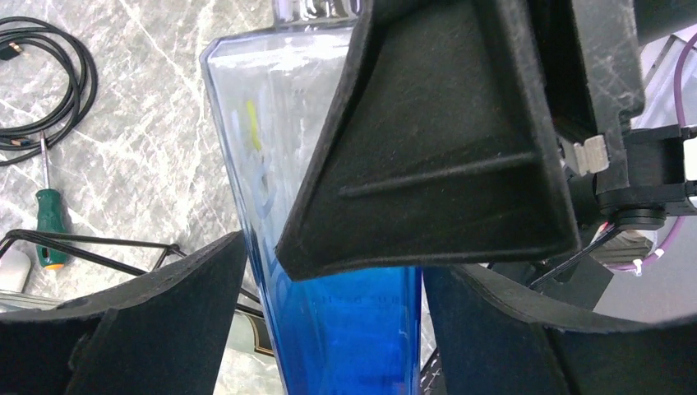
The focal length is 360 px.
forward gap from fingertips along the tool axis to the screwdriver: 14.1 cm
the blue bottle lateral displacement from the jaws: right: 0.4 cm
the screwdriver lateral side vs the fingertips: left
